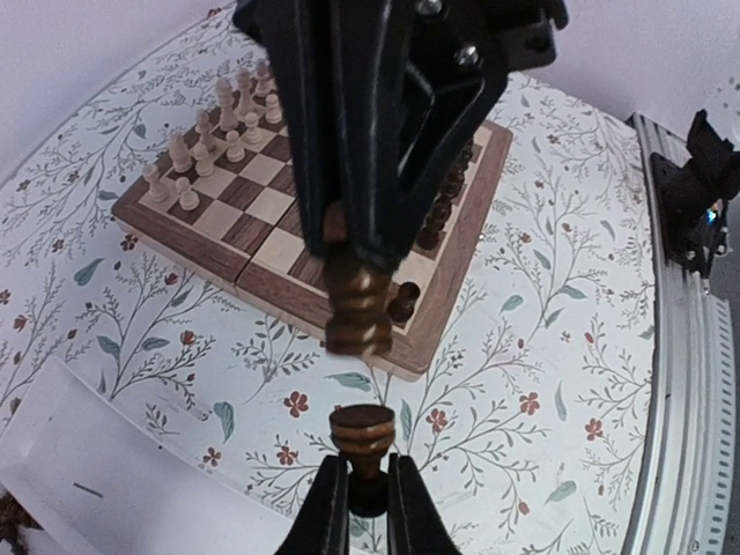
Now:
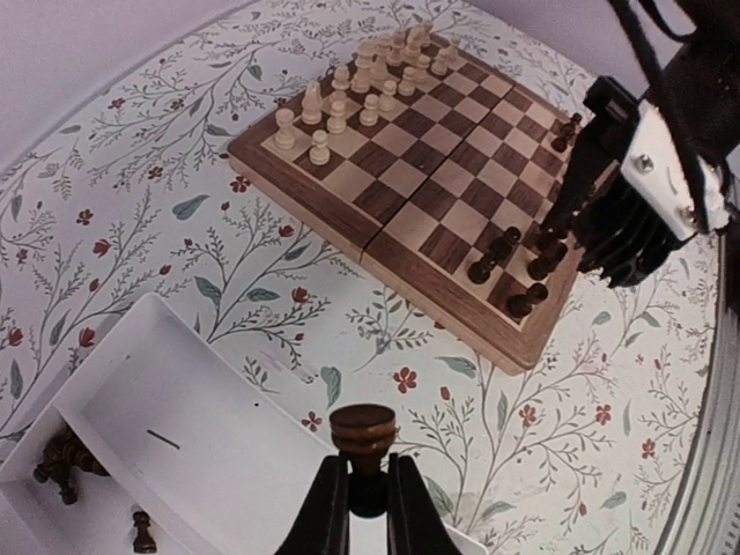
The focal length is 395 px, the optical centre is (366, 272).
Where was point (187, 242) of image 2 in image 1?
[88, 305]
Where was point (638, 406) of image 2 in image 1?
[572, 386]
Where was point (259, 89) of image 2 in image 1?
[143, 147]
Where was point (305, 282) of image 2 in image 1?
[191, 324]
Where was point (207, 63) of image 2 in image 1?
[98, 130]
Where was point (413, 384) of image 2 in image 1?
[305, 407]
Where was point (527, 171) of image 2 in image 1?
hidden
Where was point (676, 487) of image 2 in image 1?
[639, 462]
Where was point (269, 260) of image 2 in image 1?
[158, 309]
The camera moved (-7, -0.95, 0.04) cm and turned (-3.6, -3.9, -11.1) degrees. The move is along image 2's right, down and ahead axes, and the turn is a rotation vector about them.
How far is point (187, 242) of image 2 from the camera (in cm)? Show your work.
In image 1: (88, 305)
Lens distortion: too large to triangulate
Depth: about 27.9 cm
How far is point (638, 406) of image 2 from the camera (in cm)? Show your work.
In image 1: (572, 386)
Lens distortion: too large to triangulate
Depth: about 26.9 cm
